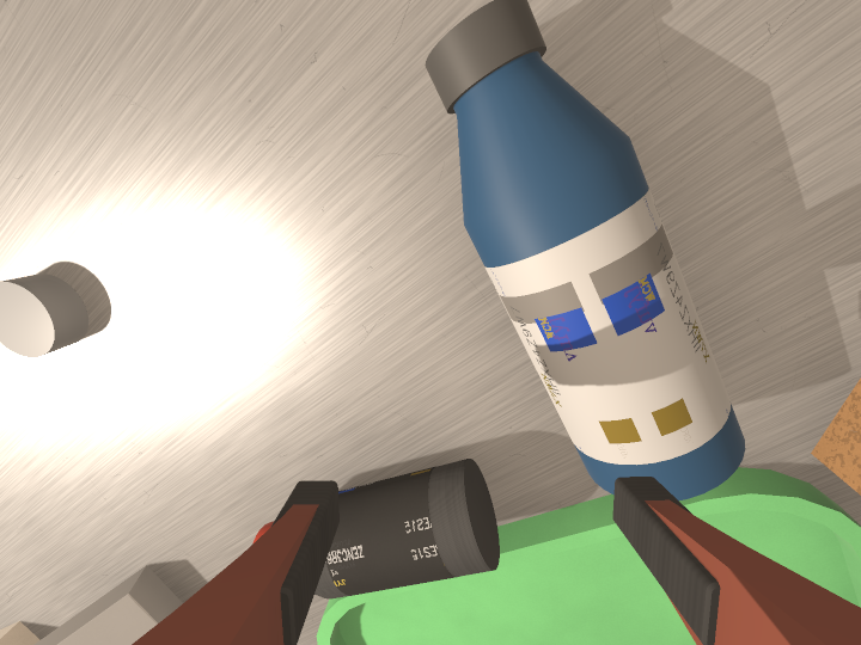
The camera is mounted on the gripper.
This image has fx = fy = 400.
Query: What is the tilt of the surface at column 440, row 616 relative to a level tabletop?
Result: Around 0°.
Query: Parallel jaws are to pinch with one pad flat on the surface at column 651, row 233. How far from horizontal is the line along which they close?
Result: Around 45°.
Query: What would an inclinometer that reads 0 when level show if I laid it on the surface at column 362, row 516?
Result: Around 62°.
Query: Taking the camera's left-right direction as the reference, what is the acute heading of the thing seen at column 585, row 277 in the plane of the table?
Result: Around 61°.
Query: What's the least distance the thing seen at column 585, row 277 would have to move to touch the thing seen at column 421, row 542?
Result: Around 0.043 m.
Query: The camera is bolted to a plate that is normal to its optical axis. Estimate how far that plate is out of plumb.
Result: Around 69°.
